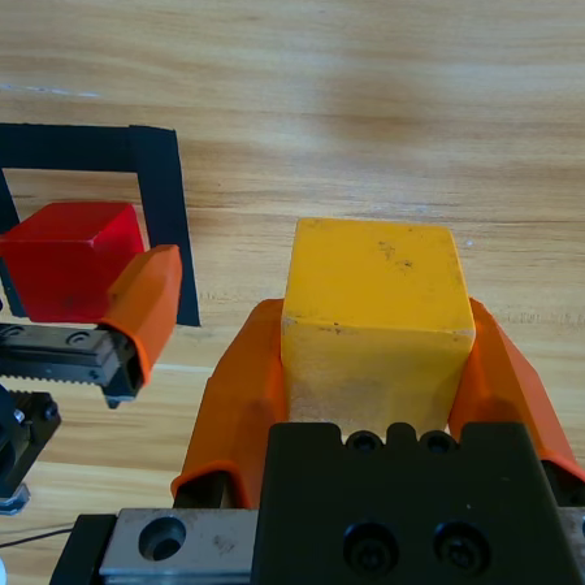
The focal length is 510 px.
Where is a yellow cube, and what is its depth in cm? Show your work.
Location: (378, 334)
Opposite edges: (282, 323), (474, 333)
Size in the image = sqrt((474 - 282)^2 + (333 - 323)^2) = 192 px
Physical size: about 4.2 cm
Distance from the camera = focal length * physical size / size in the image = 510 * 4.2 / 192 = 11.2 cm
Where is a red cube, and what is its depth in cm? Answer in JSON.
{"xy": [73, 247], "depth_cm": 19.6}
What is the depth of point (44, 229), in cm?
20.4
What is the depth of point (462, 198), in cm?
22.2
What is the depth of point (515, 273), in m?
0.240
